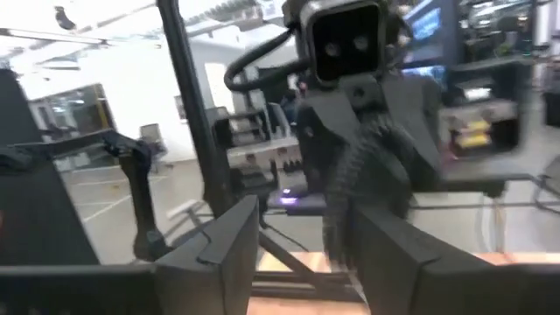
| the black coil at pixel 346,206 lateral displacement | right by 1.5 cm |
